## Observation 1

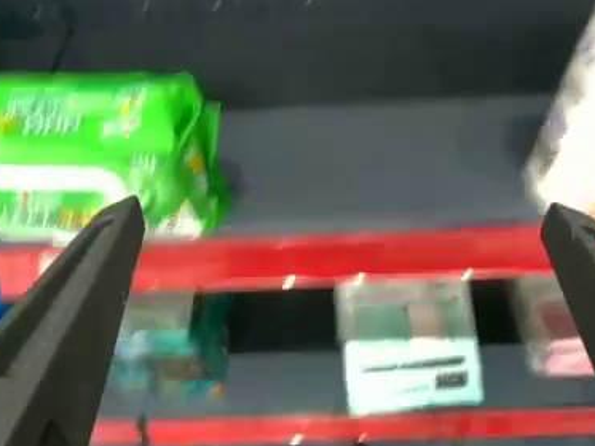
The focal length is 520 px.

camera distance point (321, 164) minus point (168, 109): 10.9 centimetres
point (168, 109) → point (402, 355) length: 49.3 centimetres
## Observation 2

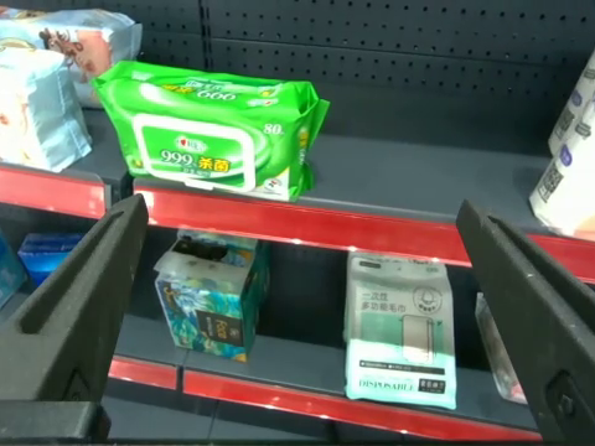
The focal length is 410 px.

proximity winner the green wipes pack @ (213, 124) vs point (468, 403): the green wipes pack @ (213, 124)
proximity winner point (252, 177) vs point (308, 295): point (252, 177)
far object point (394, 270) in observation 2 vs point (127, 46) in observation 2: point (394, 270) in observation 2
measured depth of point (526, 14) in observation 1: 51.3 centimetres
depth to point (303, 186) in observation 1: 40.4 centimetres
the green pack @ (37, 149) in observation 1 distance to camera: 30.2 centimetres
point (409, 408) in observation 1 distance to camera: 67.1 centimetres
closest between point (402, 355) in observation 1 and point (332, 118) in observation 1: point (332, 118) in observation 1
